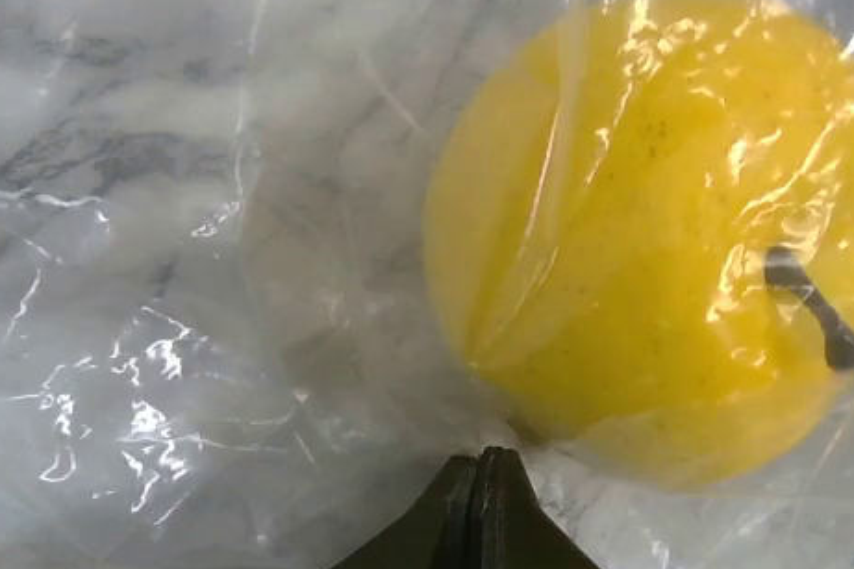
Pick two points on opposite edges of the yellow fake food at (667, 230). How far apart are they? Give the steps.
Physical size ~ 8.5 cm
Edges: (526, 420), (820, 27)
Size in the image = sqrt((820 - 526)**2 + (420 - 27)**2) = 491 px
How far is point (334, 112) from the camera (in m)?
0.137
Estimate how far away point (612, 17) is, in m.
0.117
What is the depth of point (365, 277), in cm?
14.1
